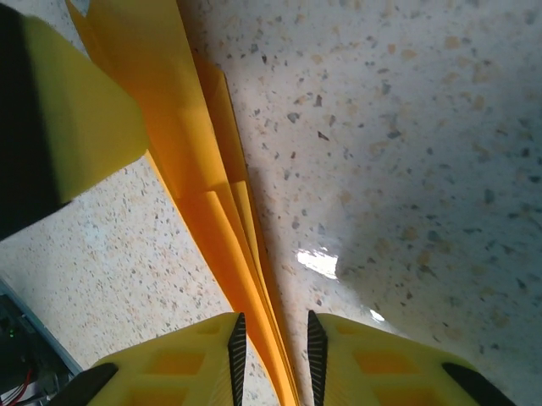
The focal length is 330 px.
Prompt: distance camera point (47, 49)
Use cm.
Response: 6.3

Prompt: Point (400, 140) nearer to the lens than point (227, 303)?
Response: Yes

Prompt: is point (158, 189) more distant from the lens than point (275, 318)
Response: Yes

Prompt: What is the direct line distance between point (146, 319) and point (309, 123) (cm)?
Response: 15.6

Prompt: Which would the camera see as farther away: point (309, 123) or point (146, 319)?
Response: point (146, 319)

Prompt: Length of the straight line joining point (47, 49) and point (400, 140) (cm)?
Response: 8.0

